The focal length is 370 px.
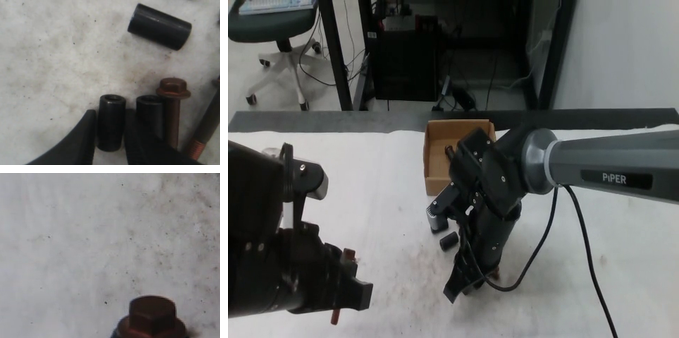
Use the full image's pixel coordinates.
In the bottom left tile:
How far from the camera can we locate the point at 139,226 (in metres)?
0.284

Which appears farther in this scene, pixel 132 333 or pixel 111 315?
pixel 111 315

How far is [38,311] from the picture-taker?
0.856ft

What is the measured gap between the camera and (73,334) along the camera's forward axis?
257 mm

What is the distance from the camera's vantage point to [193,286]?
27.3cm

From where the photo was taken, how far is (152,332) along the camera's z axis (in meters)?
0.102

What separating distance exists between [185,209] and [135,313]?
0.664 feet

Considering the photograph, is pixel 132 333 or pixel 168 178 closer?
pixel 132 333

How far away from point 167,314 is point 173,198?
20.2cm

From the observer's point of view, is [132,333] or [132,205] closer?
[132,333]

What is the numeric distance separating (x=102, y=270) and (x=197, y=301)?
0.075 metres

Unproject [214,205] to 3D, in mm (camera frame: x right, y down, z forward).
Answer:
(85, -40, 294)

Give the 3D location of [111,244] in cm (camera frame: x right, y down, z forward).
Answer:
(0.1, -0.9, 27.9)

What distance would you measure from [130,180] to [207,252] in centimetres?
8.4

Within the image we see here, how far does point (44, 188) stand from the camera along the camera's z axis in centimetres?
28.9

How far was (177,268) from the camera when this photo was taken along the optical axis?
276 millimetres

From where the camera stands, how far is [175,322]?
0.111 metres
